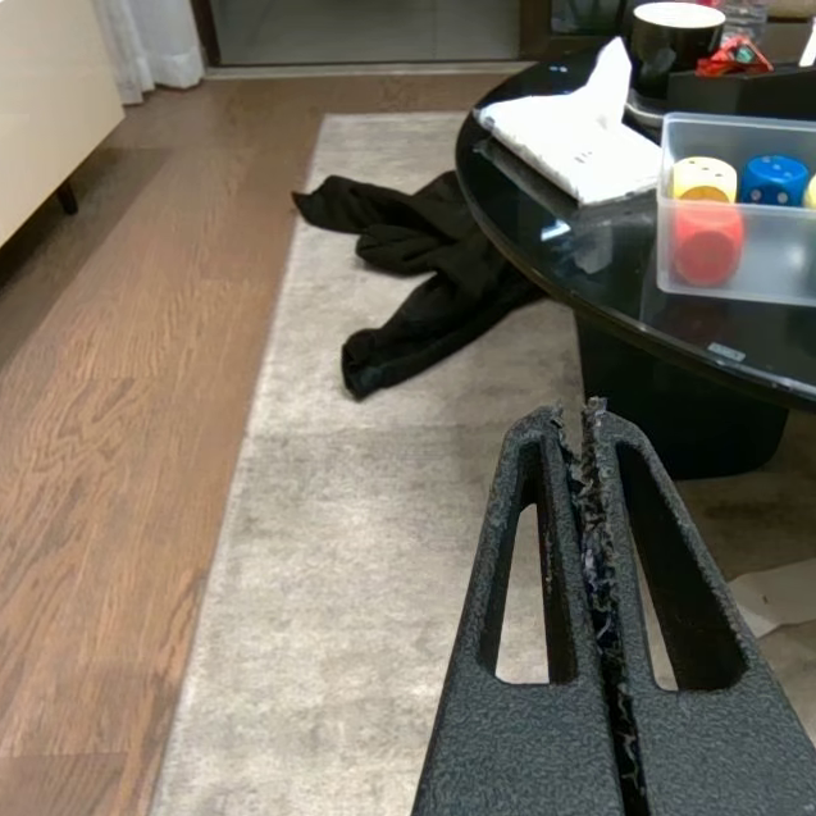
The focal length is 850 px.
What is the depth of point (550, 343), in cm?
129.8
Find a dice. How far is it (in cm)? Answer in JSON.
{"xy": [773, 178], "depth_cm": 65.1}
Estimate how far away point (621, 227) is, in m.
0.69
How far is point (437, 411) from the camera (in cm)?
117.6
